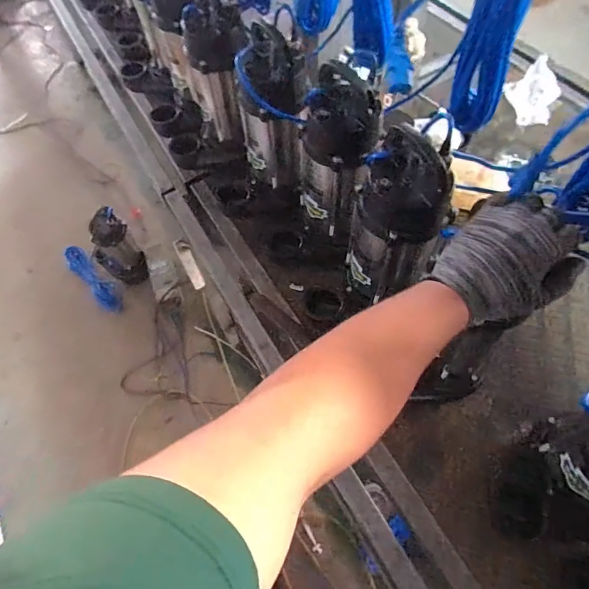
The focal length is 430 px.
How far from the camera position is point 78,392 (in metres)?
1.543

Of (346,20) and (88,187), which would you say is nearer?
(346,20)

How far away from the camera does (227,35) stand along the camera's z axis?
2.590ft

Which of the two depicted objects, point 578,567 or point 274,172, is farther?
point 274,172

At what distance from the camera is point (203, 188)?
1014 millimetres

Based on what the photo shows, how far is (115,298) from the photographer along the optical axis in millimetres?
1778

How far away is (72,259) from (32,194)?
764 millimetres

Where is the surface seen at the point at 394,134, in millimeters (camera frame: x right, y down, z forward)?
(131, -210, 560)

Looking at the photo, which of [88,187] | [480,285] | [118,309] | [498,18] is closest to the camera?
[480,285]

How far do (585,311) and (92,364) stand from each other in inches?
61.73

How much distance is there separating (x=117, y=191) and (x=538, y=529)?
2.202 m

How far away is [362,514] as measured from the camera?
690 mm

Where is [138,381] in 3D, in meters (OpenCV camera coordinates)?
(-0.574, 0.318, 1.563)

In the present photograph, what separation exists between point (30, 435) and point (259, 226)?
1162mm

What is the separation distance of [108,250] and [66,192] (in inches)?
40.92

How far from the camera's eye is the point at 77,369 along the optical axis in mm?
1623

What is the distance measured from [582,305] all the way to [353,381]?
0.760 metres

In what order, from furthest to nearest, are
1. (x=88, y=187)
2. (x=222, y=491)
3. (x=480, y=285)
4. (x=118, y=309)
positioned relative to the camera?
1. (x=88, y=187)
2. (x=118, y=309)
3. (x=480, y=285)
4. (x=222, y=491)

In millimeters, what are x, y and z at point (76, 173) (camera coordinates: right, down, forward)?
(-1215, -676, 2353)

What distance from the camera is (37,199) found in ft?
7.699

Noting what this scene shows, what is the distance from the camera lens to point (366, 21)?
675 mm

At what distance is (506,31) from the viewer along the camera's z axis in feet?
1.647
